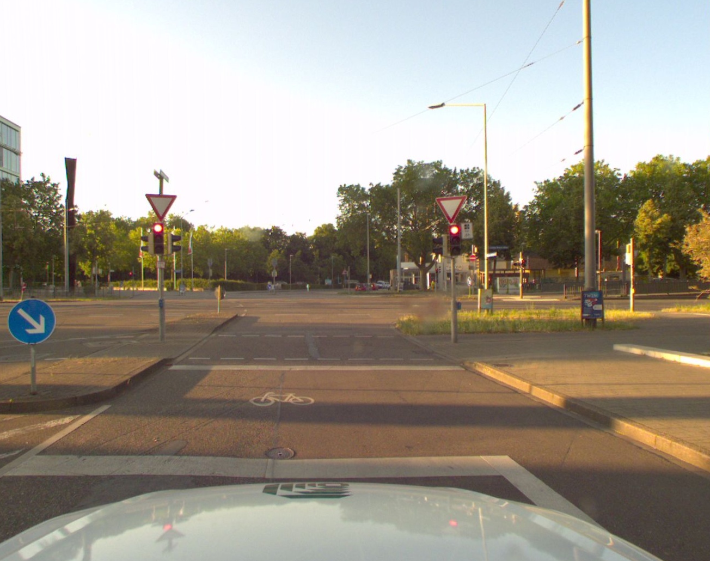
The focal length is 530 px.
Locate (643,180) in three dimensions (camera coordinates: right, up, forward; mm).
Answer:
(35307, 12310, 70401)

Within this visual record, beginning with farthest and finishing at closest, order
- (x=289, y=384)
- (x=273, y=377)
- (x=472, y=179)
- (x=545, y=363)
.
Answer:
(x=472, y=179) → (x=545, y=363) → (x=273, y=377) → (x=289, y=384)

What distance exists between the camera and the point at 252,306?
30.3 m

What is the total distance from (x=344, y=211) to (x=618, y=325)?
54630 millimetres

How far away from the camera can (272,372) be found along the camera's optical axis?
938 centimetres

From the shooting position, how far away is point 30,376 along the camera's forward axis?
777cm

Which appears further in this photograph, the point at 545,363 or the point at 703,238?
the point at 703,238

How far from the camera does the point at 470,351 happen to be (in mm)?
12700

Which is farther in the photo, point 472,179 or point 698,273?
point 472,179

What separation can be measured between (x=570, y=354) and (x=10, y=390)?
32.7ft

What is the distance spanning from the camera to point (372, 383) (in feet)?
27.7

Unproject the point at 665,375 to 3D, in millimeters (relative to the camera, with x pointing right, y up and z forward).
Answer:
(4600, -1416, 8519)

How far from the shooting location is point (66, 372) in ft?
27.1

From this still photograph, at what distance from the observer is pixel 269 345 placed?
532 inches

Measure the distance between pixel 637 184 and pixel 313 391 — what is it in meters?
71.9

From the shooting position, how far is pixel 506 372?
29.6 ft

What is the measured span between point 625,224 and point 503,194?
60.2ft

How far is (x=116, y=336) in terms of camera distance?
15.4 metres

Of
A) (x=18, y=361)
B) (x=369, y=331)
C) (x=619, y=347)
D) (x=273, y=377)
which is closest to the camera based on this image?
(x=273, y=377)

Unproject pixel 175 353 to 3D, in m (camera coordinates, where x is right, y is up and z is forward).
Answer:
(-4.09, -1.63, 11.49)

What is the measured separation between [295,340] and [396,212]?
5389cm

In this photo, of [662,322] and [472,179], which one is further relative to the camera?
[472,179]

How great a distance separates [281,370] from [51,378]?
12.6ft
